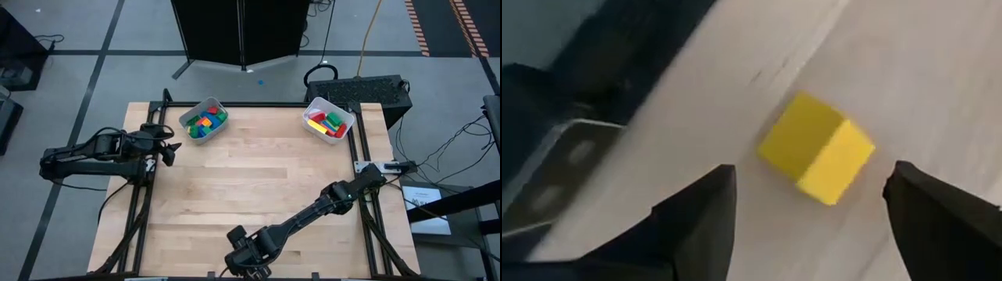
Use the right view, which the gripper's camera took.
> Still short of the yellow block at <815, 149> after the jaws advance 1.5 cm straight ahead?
Yes.
